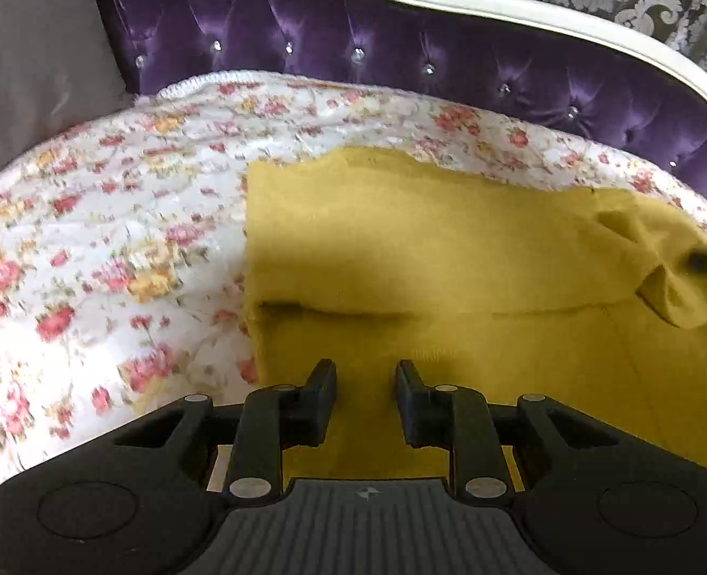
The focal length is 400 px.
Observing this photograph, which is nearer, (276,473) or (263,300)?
(276,473)

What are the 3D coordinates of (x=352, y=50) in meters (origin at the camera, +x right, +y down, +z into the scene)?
(-0.003, -0.302, 0.448)

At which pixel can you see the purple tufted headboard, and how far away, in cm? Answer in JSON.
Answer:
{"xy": [372, 23], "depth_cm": 42.9}

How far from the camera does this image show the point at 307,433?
0.10 metres

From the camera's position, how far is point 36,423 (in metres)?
0.13

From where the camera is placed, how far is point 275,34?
0.44m

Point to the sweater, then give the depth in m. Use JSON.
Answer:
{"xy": [425, 253], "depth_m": 0.215}

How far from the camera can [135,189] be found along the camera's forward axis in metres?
0.25

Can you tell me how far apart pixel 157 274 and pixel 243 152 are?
145mm

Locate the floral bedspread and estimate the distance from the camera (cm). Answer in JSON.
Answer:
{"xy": [77, 253], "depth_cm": 20.1}

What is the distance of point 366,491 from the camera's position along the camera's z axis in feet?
0.20

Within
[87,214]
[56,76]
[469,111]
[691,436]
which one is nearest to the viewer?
[691,436]

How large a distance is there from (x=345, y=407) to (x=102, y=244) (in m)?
0.18

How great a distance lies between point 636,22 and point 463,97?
11.66 inches

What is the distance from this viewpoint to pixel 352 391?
0.15 m

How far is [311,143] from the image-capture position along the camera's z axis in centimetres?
32.5

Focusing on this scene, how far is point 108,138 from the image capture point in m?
0.30

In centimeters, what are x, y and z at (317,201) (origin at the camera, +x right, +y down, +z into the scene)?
(-2.2, -5.2, 23.9)

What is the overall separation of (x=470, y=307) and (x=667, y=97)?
0.49m

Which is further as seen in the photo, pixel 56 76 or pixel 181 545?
pixel 56 76
